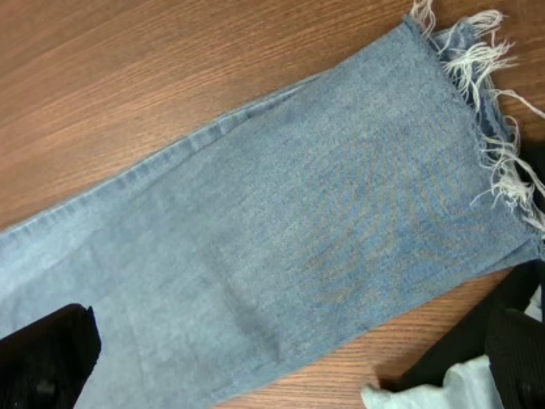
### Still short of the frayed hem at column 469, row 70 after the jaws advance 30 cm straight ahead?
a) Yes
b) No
b

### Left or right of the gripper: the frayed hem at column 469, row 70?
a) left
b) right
b

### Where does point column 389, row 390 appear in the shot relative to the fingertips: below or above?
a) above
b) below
b

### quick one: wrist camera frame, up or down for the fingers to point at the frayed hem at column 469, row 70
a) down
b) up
b

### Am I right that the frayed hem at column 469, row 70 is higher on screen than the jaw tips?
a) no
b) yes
b

